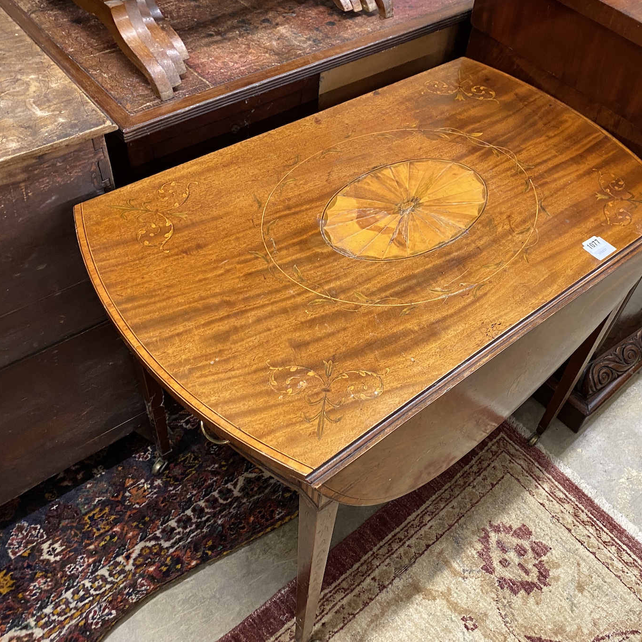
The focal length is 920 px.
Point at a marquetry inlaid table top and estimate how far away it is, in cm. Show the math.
Pixel: (362, 254)
Endpoints: (121, 333), (641, 166)
Size in the image = √((641 − 121)² + (333 − 166)²) = 546 px
Actual size ≈ 72.2 cm
Distance from the camera = focal length × actual size / size in the image = 920 × 72.2 / 546 = 121.7 cm
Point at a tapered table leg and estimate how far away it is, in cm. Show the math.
Pixel: (156, 417)
Endpoints: (136, 359), (165, 468)
Size in the image = √((165 − 136)² + (468 − 359)²) = 113 px
Actual size ≈ 18.7 cm
Distance from the camera = focal length × actual size / size in the image = 920 × 18.7 / 113 = 152.2 cm
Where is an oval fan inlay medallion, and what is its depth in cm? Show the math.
Pixel: (404, 209)
Endpoints: (322, 231), (485, 186)
Size in the image = √((485 − 322)² + (231 − 186)²) = 169 px
Actual size ≈ 23.6 cm
Distance from the camera = focal length × actual size / size in the image = 920 × 23.6 / 169 = 128.5 cm
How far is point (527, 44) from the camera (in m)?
1.52
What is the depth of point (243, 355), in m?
1.09
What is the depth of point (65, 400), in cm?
145.2
